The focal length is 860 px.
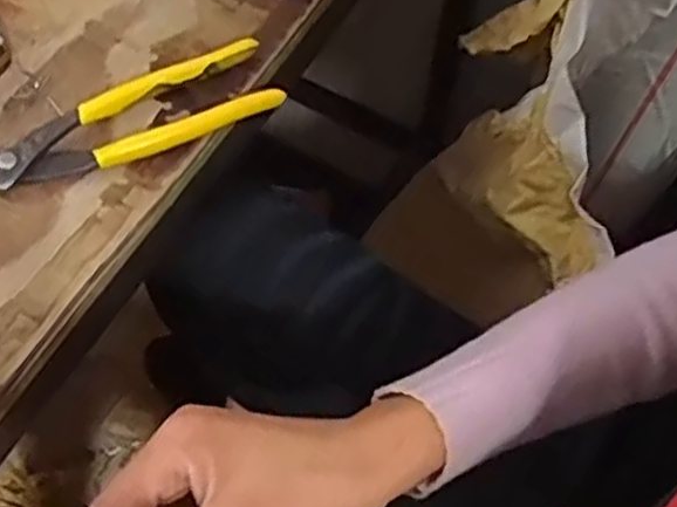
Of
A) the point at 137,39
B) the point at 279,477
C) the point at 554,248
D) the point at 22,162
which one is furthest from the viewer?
the point at 554,248

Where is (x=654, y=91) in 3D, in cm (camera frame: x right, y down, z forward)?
(30.7, -15.8, 87.1)

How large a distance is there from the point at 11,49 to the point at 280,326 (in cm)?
22.6

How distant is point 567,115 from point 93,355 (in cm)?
77.4

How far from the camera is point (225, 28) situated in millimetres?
501

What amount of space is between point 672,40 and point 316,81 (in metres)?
0.45

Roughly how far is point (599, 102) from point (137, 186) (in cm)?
56.0

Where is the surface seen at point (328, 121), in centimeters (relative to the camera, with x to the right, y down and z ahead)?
(-1.5, -17.5, 114.0)

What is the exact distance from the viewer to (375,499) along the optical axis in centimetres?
34.5

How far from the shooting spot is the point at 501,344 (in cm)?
40.3

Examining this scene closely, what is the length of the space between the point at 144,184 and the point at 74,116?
0.178ft

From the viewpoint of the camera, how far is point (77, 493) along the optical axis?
1.08 m

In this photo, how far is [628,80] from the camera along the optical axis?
2.713 feet

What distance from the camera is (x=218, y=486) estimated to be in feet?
1.08

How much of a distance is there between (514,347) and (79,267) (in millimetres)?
219

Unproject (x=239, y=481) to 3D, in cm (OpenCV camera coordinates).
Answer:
(-3.9, 8.9, 33.1)

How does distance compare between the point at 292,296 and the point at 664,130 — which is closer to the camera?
the point at 292,296

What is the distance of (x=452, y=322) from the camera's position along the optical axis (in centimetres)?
53.5

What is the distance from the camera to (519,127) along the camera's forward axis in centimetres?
59.6

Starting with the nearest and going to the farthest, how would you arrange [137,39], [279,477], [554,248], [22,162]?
[279,477] < [22,162] < [137,39] < [554,248]

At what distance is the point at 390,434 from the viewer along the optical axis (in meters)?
0.35

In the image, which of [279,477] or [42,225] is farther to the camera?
[42,225]

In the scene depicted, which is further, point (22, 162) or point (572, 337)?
point (22, 162)
